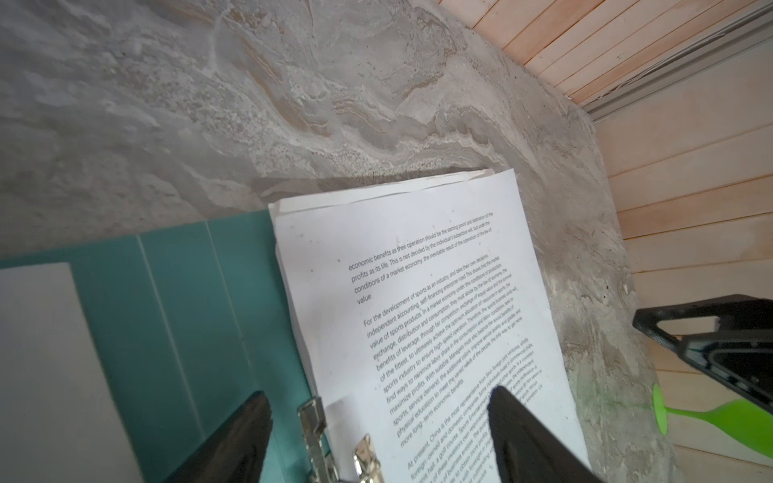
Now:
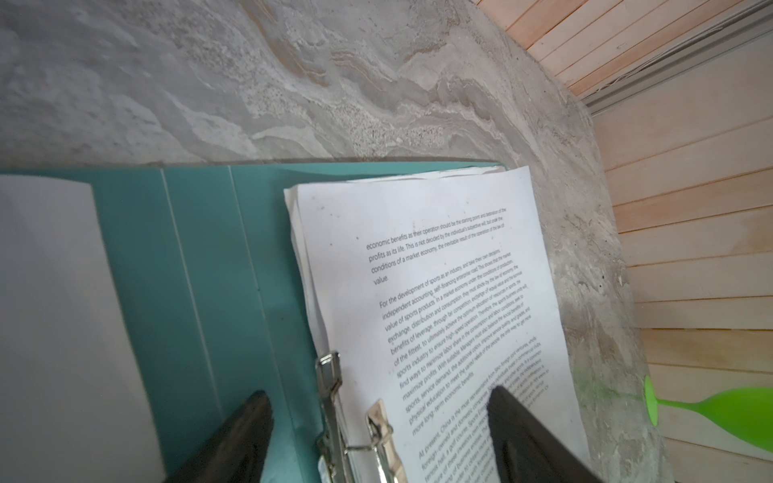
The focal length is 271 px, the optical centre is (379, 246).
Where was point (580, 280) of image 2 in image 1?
[583, 293]
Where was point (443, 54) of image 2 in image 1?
[441, 85]
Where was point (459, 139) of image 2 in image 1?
[458, 167]
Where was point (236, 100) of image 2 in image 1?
[245, 162]
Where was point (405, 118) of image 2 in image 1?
[403, 155]
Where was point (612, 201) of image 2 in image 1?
[617, 207]
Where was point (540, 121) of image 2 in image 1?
[539, 137]
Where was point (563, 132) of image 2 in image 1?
[564, 144]
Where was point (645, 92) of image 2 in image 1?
[647, 98]
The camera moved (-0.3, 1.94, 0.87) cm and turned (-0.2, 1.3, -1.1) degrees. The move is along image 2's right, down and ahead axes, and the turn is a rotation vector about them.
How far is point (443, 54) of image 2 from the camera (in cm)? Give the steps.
In image 1: (441, 85)
Lens distortion: small, but non-square pixels can throw off triangulation
Depth ≈ 22.1 cm
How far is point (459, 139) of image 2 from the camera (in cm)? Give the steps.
In image 1: (458, 167)
Lens distortion: small
Corrected for the turn = (458, 167) rotated by (0.2, -1.3, 1.1) degrees = (453, 168)
Parallax in y = 168 - 139 = 29 px
Pixels from centre = 168 - 246 = -78 px
Depth = (focal length × move down - pixels from centre × move ahead) / parallax = (271 × 1.94 - (-78) × 0.87) / 29 = (525.74 - (-67.86)) / 29 = 593.6 / 29 = 20.5 cm
